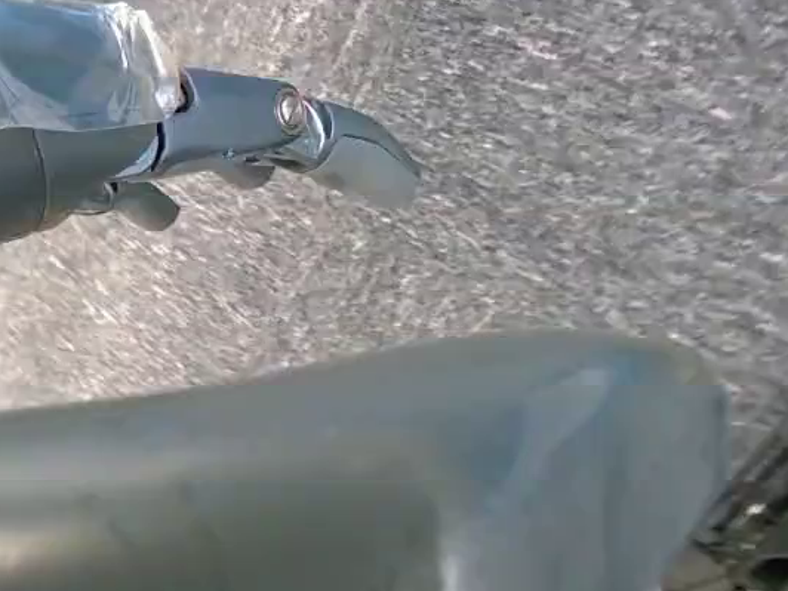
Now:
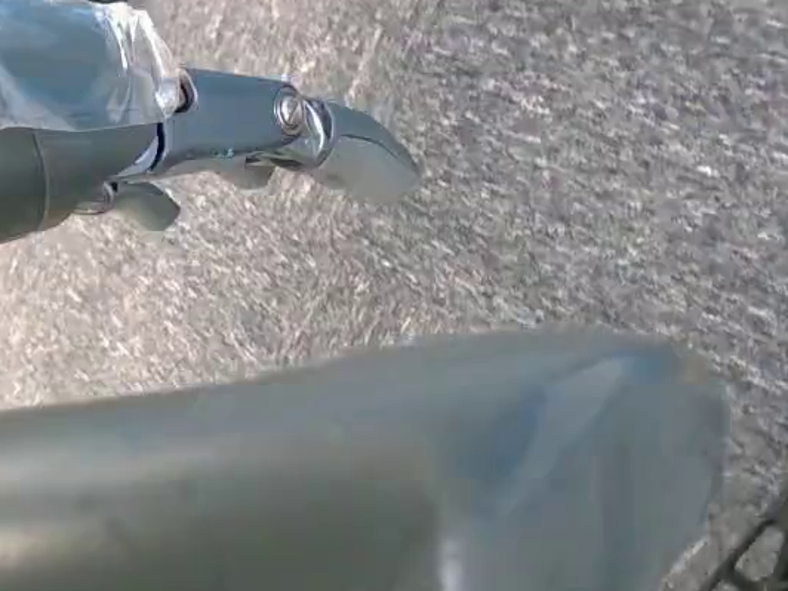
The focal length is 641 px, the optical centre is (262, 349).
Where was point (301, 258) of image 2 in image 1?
[296, 217]
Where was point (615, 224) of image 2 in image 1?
[624, 172]
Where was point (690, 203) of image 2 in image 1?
[704, 148]
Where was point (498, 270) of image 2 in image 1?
[502, 223]
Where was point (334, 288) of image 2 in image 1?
[330, 246]
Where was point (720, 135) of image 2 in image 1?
[736, 76]
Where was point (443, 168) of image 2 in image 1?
[445, 119]
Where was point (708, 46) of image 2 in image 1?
out of view
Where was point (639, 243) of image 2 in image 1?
[649, 191]
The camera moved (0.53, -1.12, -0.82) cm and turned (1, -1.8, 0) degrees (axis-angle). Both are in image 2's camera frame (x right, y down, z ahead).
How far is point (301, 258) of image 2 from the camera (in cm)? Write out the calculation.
Same point in image 1: (296, 217)
Lens distortion: small
Corrected for the turn = (296, 217) rotated by (-1, 1.8, 0) degrees = (316, 228)
Parallax in y = 228 - 258 = -30 px
Pixels from centre = 228 - 349 = -121 px
Depth = (focal length * move down - pixels from centre * move ahead) / parallax = (641 * (-1.12) - (-121) * (-0.82)) / (-30) = (-717.92 - 99.22) / (-30) = -817.14 / (-30) = 27.2 cm
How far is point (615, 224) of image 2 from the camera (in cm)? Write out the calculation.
Same point in image 1: (624, 172)
Lens distortion: small
Corrected for the turn = (624, 172) rotated by (-1, 1.8, 0) degrees = (649, 181)
Parallax in y = 181 - 224 = -43 px
Pixels from centre = 181 - 349 = -168 px
Depth = (focal length * move down - pixels from centre * move ahead) / parallax = (641 * (-1.12) - (-168) * (-0.82)) / (-43) = (-717.92 - 137.76) / (-43) = -855.68 / (-43) = 19.9 cm
